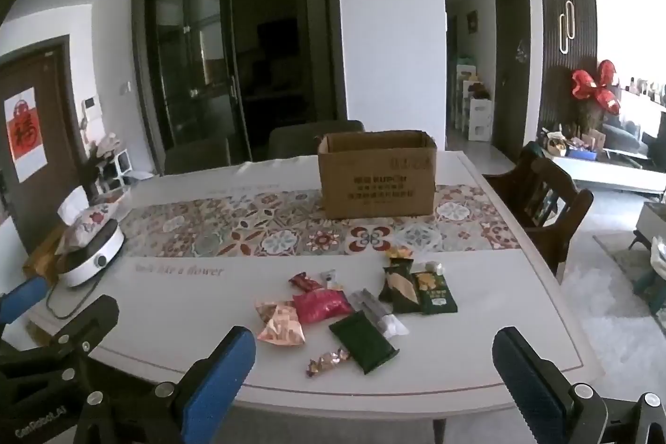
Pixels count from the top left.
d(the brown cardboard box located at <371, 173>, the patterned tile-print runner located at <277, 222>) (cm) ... 24
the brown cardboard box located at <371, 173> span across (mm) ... 222
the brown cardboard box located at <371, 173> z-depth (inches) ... 22
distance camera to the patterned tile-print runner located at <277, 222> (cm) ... 62
